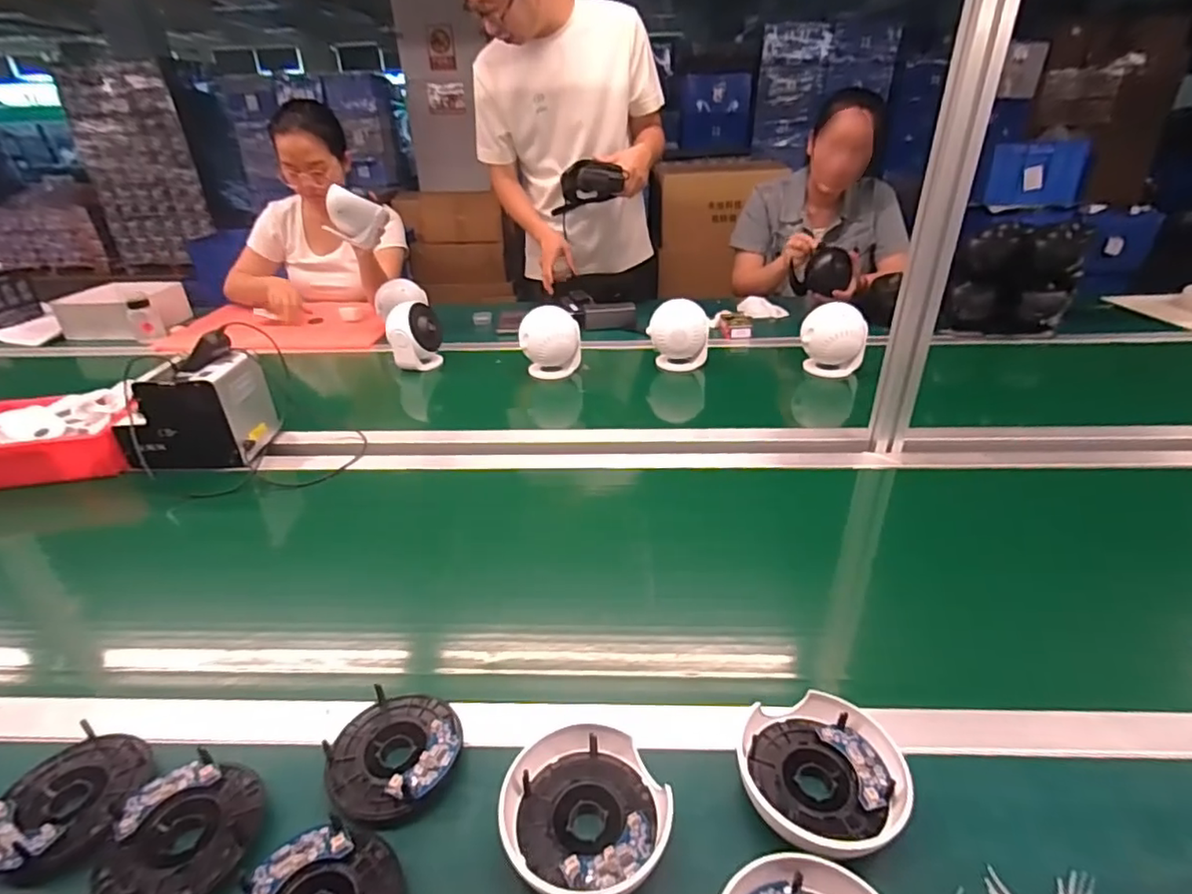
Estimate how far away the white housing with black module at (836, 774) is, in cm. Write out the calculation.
Edge pixels: (739, 774), (912, 776)
Real size ≈ 12.8 cm
Size in the image = sqrt((912 - 739)^2 + (776 - 774)^2) = 173 px
Focal length ≈ 590 px
Depth = focal length * real size / size in the image = 590 * 12.8 / 173 = 43.7 cm
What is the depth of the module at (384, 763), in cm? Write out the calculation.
Edge pixels: (444, 701), (339, 814)
Real size ≈ 12.3 cm
Size in the image = sqrt((444 - 339)^2 + (814 - 701)^2) = 154 px
Depth = focal length * real size / size in the image = 590 * 12.3 / 154 = 47.1 cm
